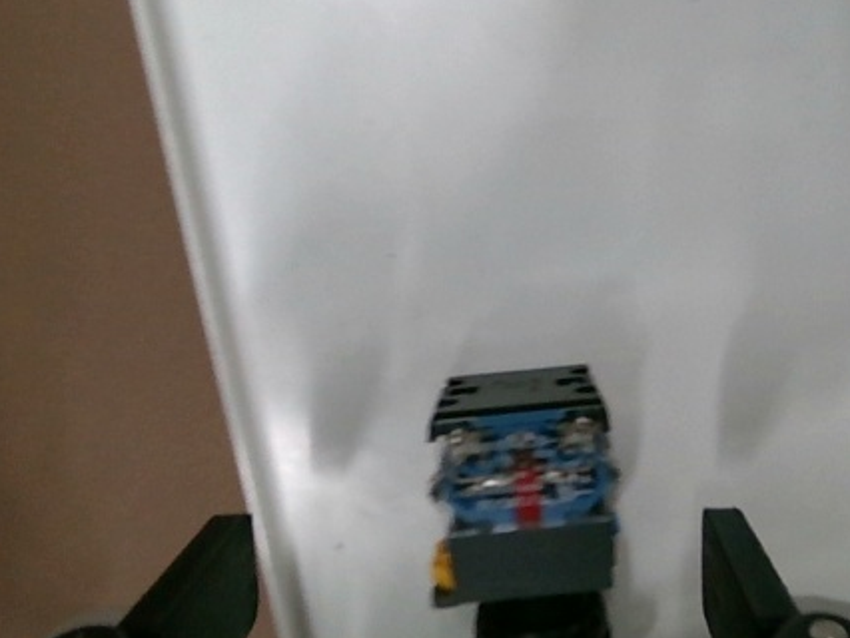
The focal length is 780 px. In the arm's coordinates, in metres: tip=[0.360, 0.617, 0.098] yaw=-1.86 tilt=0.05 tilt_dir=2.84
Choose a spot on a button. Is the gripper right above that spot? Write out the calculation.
Button: at (521, 495)
Spot straight below the gripper: (478, 527)
Error right in the image ≈ 0.010 m
Error up in the image ≈ 0.009 m
Image right, in the arm's axes = (cos(yaw), sin(yaw)) = (cos(-1.86), sin(-1.86)) = (-0.285, -0.958)
Image up, in the arm's axes = (-sin(yaw), cos(yaw)) = (0.958, -0.285)
Move = error right × image right + error up × image up = 0.010 × (-0.285, -0.958) + 0.009 × (0.958, -0.285) = (0.006, -0.012) m
Target = tip + move = (0.360, 0.617) + (0.006, -0.012) = (0.366, 0.605) m
Distance to move = √(0.006² + (-0.012)²) = 0.013 m
Lined up (within 0.02 m)? 0.013 < 0.02, so yes
